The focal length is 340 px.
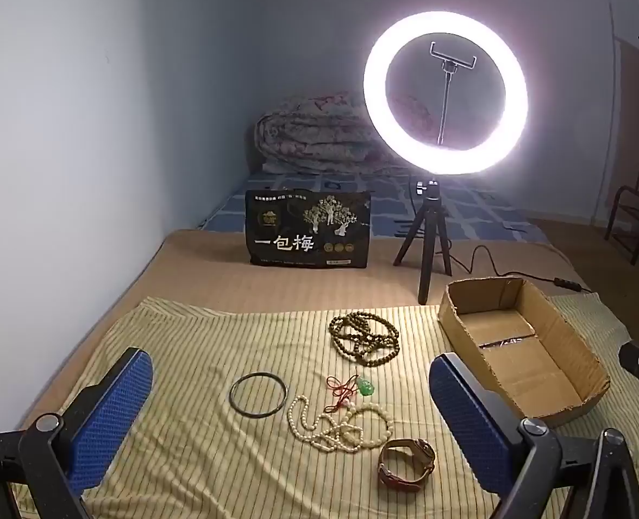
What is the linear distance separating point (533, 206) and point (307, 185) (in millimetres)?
1551

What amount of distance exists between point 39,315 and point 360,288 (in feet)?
1.748

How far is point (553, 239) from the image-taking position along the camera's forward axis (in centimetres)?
156.8

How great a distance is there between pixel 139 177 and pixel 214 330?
14.38 inches

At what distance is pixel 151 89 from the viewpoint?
1.918ft

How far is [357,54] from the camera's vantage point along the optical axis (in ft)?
4.569

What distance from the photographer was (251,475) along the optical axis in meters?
0.289

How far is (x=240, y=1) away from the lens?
3.217ft

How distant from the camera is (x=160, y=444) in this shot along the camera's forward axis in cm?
30.5

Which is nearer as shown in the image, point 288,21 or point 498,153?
point 498,153

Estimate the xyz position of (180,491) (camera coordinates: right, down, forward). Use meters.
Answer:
(-0.134, 0.237, 0.257)

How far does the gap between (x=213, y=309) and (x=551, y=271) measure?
2.373 feet

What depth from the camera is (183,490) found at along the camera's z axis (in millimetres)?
258

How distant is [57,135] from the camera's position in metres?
0.360

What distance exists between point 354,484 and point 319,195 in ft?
1.550

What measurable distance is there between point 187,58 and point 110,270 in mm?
572

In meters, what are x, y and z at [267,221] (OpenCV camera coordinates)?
(-0.098, -0.072, 0.626)

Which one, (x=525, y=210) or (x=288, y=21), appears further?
(x=525, y=210)

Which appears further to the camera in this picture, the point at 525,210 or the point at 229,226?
the point at 525,210

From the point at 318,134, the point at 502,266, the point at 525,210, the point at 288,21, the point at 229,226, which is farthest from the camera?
the point at 525,210

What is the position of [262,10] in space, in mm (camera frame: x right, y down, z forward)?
(-238, -1177, 1241)

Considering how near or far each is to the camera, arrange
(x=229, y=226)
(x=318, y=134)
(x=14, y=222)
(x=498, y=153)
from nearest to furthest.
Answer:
1. (x=14, y=222)
2. (x=498, y=153)
3. (x=229, y=226)
4. (x=318, y=134)

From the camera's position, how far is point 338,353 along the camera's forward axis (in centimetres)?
45.4
